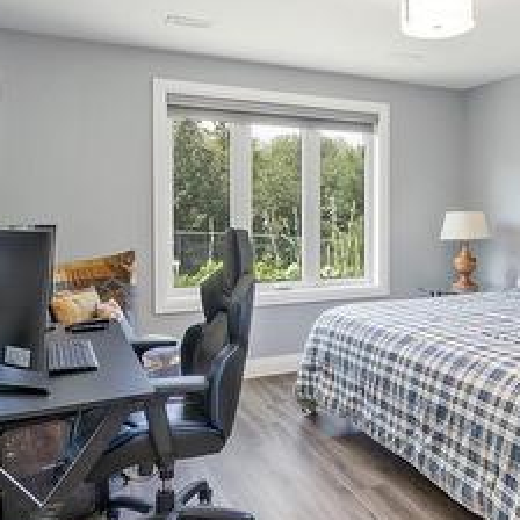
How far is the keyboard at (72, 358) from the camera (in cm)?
181.4
